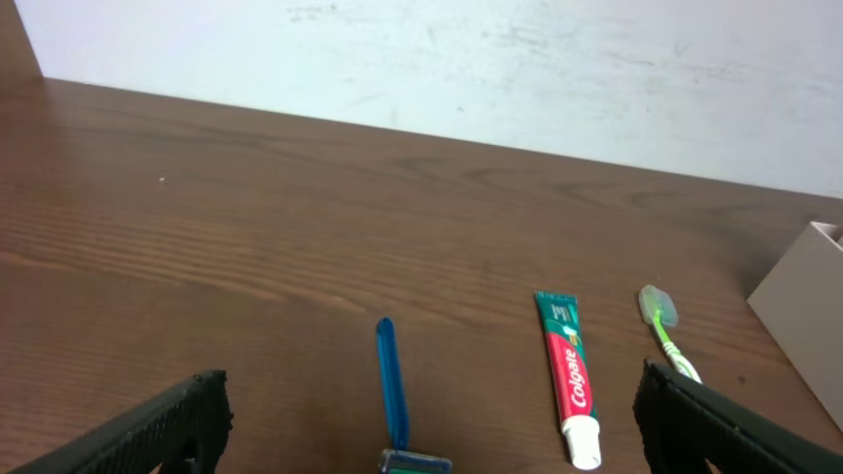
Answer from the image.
- Gripper's trailing side when heading for the toothpaste tube, camera view: left or right?
= left
- Would the toothpaste tube have to move leftward in the picture to reach its centre?
= yes
